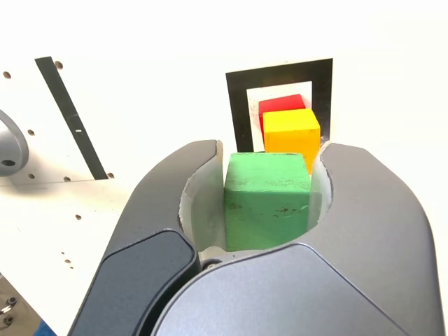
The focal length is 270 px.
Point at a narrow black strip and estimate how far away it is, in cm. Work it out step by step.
Pixel: (45, 64)
Opposite edges: (42, 58), (103, 178)
Apparent size = sqrt((103 - 42)**2 + (178 - 58)**2) = 135 px
Real size ~ 14.8 cm
Depth = focal length * real size / apparent size = 270 * 14.8 / 135 = 29.6 cm
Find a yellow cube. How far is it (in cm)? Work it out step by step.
Pixel: (292, 129)
Opposite edges: (264, 141), (319, 141)
Apparent size = 319 - 264 = 55 px
Real size ~ 4.0 cm
Depth = focal length * real size / apparent size = 270 * 4.0 / 55 = 19.6 cm
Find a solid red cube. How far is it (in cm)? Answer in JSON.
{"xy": [292, 101], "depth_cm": 25.2}
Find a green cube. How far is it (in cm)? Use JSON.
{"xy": [257, 192], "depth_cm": 11.5}
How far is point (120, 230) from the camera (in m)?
0.08
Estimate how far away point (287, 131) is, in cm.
19.9
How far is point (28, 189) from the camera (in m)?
0.38
